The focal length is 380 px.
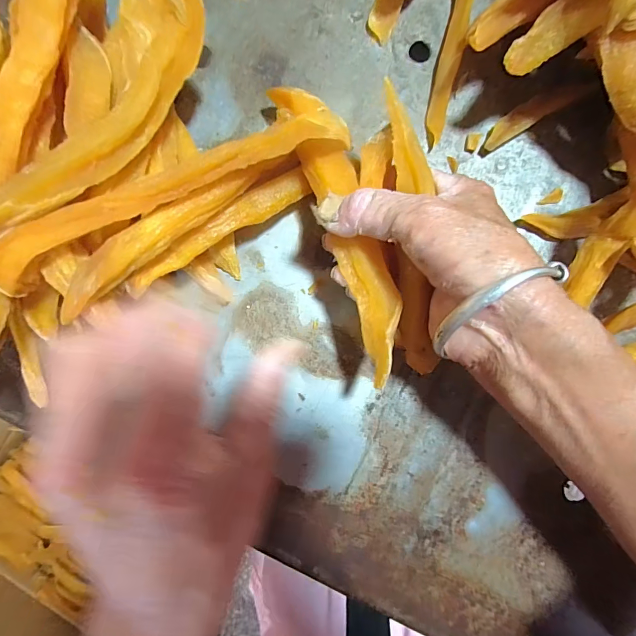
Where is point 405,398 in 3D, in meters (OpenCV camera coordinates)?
(0.054, 0.050, 0.234)

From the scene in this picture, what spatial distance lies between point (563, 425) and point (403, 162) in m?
0.139

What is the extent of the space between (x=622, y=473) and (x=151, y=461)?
0.179 m

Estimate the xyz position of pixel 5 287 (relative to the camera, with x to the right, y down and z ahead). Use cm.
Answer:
(-14.4, -1.4, 17.4)

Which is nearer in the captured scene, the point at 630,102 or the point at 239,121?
the point at 630,102

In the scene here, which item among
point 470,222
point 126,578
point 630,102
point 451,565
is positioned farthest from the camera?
point 451,565

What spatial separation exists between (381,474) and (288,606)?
6.72 inches

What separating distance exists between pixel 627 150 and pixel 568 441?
0.165 metres

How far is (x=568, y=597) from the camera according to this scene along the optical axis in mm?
231

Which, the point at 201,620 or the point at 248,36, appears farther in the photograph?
the point at 248,36

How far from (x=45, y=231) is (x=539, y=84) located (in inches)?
11.45

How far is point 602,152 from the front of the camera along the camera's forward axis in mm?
235

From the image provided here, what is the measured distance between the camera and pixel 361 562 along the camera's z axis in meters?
0.232

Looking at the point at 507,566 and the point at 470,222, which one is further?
the point at 507,566

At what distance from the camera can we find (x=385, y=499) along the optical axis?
9.16 inches

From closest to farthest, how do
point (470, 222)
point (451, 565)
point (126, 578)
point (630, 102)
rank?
point (126, 578) < point (470, 222) < point (630, 102) < point (451, 565)

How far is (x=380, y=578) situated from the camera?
23.1 centimetres

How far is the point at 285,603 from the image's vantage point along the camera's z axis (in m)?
0.312

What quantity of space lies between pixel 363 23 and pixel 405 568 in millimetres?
345

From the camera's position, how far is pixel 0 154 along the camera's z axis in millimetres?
166

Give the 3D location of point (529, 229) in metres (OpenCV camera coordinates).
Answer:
(0.132, -0.055, 0.236)

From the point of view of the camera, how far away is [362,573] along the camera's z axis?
0.758 ft

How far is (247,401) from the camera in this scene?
0.143 meters
